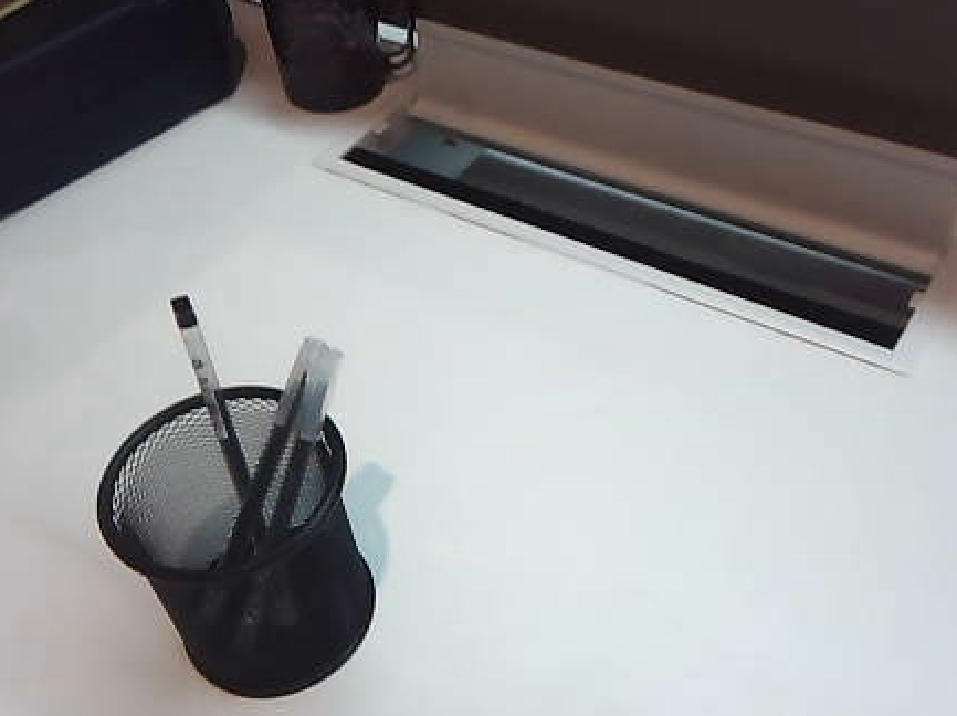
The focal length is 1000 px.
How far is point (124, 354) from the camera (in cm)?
55.9
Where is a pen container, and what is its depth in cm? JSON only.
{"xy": [272, 615], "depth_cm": 37.8}
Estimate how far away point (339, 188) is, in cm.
65.2
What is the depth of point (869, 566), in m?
0.44
